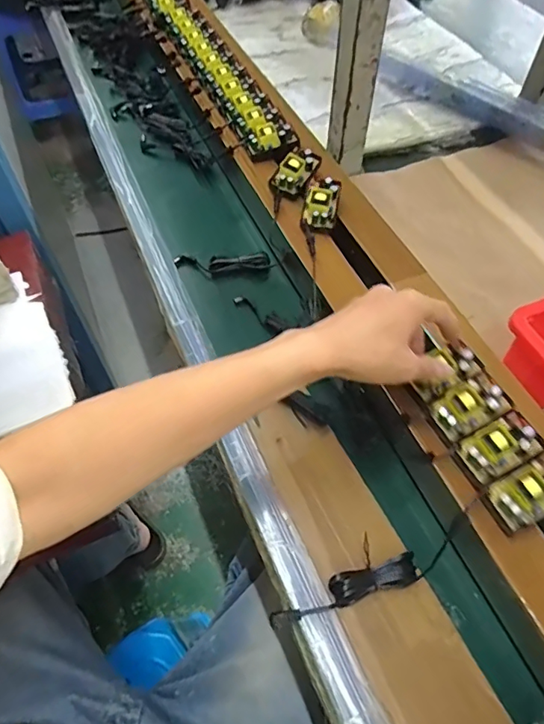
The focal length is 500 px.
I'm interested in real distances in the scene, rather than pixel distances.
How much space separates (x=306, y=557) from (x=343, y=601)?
4.6 cm

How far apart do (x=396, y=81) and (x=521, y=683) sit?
0.87m

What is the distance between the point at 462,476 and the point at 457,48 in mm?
865

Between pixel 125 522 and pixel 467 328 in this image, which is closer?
pixel 467 328

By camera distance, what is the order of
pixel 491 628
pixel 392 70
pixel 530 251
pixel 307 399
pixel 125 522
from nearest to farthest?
pixel 491 628
pixel 307 399
pixel 530 251
pixel 392 70
pixel 125 522

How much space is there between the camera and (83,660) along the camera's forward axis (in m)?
0.53

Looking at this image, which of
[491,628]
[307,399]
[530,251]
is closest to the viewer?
[491,628]

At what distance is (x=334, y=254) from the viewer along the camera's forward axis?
578 mm

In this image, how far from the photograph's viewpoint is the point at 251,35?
0.95 meters

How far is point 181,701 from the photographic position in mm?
538

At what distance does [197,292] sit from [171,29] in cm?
52.2

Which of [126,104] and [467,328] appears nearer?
[467,328]

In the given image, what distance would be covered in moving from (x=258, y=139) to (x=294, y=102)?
7.88 inches

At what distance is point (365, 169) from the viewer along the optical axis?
2.399 feet

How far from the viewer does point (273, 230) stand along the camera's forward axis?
611mm

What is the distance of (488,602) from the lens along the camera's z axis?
1.402ft

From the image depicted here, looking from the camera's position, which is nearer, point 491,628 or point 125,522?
point 491,628

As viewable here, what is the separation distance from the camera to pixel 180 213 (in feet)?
2.34

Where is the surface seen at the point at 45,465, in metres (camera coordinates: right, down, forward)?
(-0.145, 0.066, 0.318)

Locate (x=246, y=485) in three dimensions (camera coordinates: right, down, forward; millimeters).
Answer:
(-24, 117, 470)

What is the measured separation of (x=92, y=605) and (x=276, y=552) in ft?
2.66

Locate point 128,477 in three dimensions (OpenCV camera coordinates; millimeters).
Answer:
(-99, 80, 344)

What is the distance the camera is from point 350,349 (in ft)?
1.20
